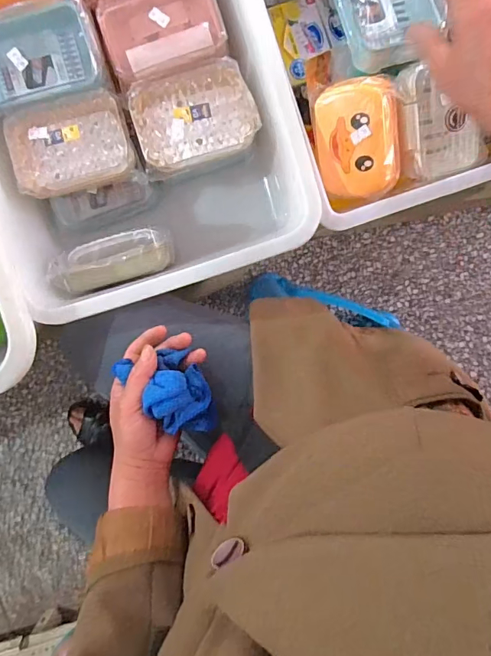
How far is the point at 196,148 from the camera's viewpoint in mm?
473

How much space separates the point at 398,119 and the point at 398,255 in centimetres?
61.7

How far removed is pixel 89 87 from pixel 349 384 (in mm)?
422

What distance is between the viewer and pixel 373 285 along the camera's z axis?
1064mm

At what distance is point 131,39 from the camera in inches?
19.08

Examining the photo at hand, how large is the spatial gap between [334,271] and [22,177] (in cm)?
73.8

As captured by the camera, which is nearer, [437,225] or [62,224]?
[62,224]

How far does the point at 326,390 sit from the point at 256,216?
29.7 cm

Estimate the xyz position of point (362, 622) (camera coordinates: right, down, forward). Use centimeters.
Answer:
(4.7, 11.6, 18.7)

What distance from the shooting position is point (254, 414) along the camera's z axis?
0.411m

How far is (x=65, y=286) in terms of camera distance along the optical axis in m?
0.518

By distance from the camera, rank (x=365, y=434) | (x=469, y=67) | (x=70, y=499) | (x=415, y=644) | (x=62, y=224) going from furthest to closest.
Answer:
(x=70, y=499) → (x=62, y=224) → (x=469, y=67) → (x=365, y=434) → (x=415, y=644)

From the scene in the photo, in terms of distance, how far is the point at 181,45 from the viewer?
0.470 metres

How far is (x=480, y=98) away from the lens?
13.44 inches

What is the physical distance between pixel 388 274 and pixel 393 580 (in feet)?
3.119

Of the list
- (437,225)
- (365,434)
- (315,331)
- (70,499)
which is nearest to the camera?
(365,434)

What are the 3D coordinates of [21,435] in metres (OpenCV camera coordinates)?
(-0.555, 0.259, 1.134)

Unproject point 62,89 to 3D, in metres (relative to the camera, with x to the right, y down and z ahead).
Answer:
(-0.205, -0.271, 0.478)

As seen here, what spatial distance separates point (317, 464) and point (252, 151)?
42.4 cm

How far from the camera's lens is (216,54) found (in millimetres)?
481

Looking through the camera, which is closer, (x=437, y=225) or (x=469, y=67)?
(x=469, y=67)

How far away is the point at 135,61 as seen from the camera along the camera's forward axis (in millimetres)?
468

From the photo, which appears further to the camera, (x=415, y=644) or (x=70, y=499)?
(x=70, y=499)
